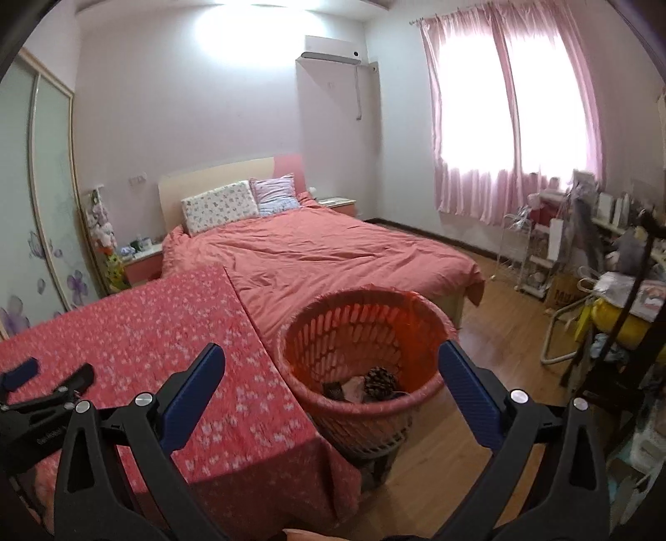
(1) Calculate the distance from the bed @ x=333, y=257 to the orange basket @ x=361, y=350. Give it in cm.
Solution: approximately 79.4 centimetres
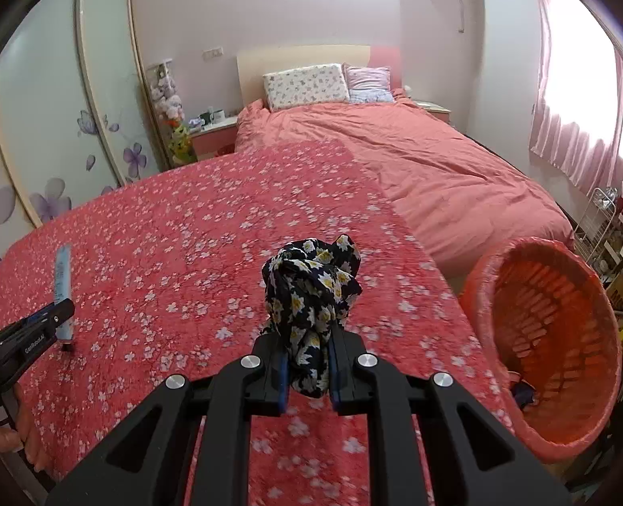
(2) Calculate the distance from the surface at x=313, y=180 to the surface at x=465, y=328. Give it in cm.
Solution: approximately 25.5 centimetres
